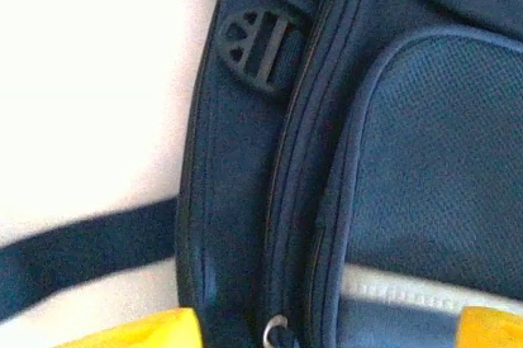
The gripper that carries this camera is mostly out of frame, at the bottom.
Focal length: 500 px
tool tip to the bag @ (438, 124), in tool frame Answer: Looks like 3.9cm right, 0.4cm up and 9.2cm forward.
